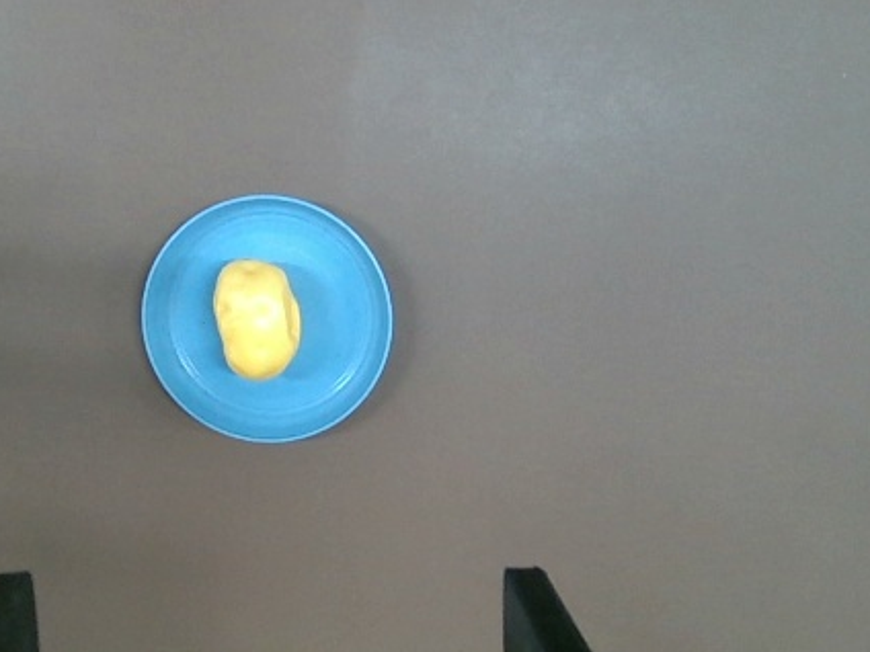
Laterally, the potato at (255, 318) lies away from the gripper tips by 35 millimetres left.
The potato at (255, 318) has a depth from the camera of 594 millimetres.
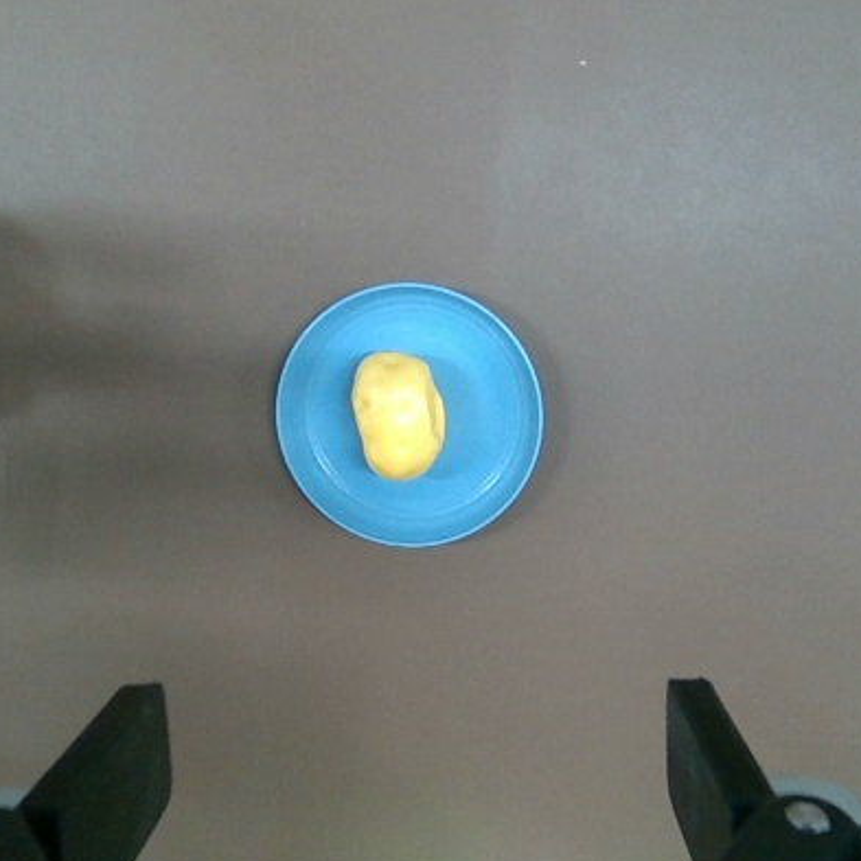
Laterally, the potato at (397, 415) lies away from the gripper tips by 39 millimetres left.
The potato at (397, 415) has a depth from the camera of 595 millimetres.
